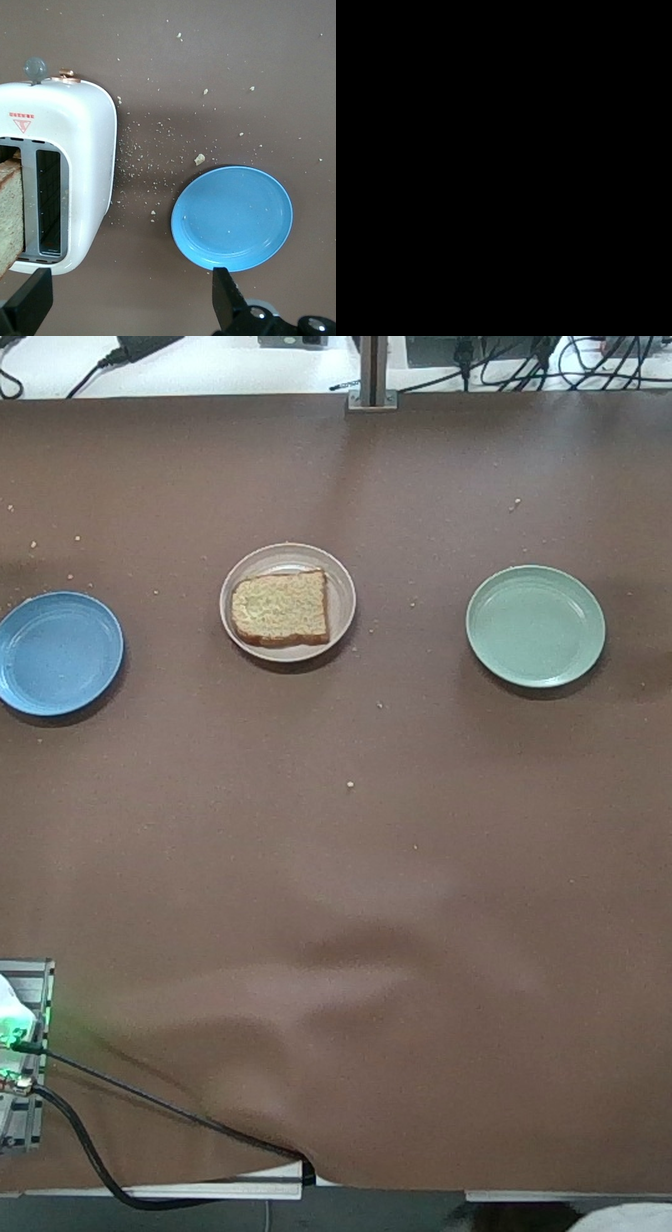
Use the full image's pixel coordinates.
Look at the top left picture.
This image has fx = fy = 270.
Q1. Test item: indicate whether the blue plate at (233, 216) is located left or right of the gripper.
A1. Right.

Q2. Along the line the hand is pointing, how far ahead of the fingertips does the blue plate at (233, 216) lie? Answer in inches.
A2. Approximately 11.8 in.

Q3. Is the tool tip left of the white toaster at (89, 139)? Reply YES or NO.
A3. NO.

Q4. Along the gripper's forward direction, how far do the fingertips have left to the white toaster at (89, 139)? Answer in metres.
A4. Approximately 0.122 m.

